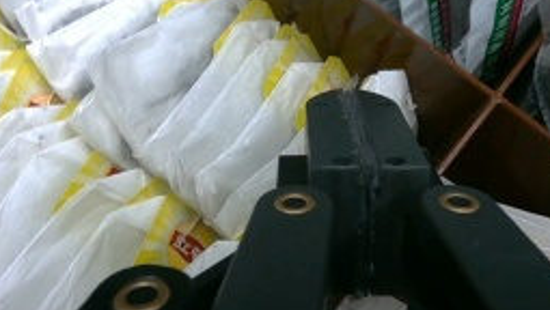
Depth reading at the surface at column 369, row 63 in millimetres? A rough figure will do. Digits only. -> 126
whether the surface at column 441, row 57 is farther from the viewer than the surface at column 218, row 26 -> No.
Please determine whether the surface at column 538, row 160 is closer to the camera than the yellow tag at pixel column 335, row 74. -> Yes.
